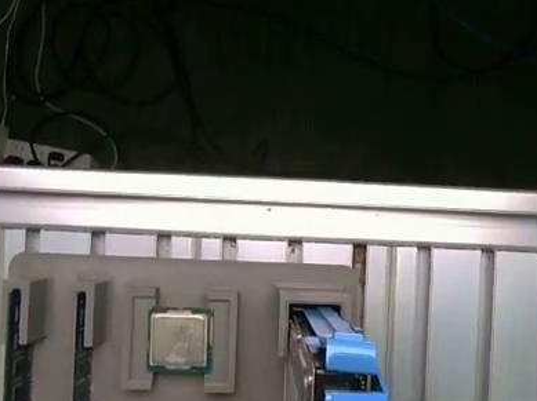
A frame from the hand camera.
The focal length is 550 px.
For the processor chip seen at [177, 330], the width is 3.5 centimetres.
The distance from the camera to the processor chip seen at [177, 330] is 31.1 centimetres.
